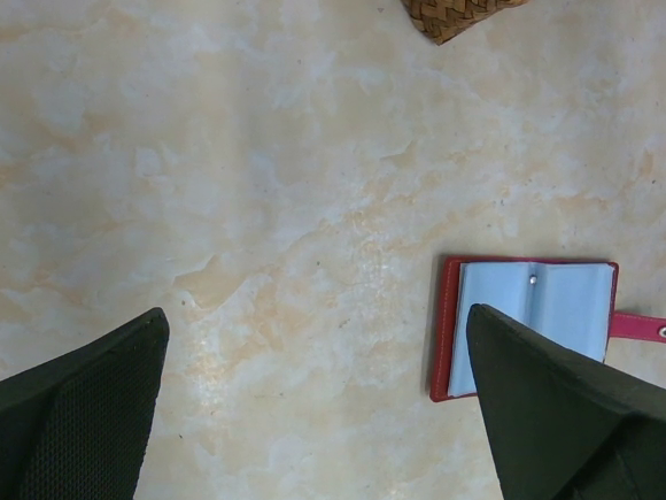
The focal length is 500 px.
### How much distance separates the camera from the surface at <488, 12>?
27.0 centimeters

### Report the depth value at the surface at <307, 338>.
32.3 centimeters

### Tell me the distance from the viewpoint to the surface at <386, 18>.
31.5 centimeters

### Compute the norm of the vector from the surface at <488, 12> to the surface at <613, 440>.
25.3 centimeters

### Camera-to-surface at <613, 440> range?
7.6 centimeters

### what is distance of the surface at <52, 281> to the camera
27.0 centimeters

